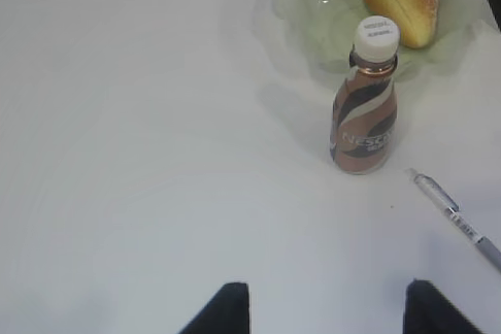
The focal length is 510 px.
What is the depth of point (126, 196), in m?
0.477
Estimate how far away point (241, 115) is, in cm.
52.3
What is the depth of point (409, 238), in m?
0.460
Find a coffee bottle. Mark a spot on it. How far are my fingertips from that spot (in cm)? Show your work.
Where the fingertips would meet: at (327, 318), depth ≈ 12.0 cm
Coffee bottle: at (365, 100), depth ≈ 40.2 cm
Forward = object depth - fingertip depth = 40.2 - 12.0 = 28.2 cm
Right of the fingertips ≈ 3.6 cm
Down from the fingertips ≈ -9.9 cm
Total distance = √(forward² + right² + down²) = √(28.2² + 3.6² + (-9.9)²) = 30.1 cm
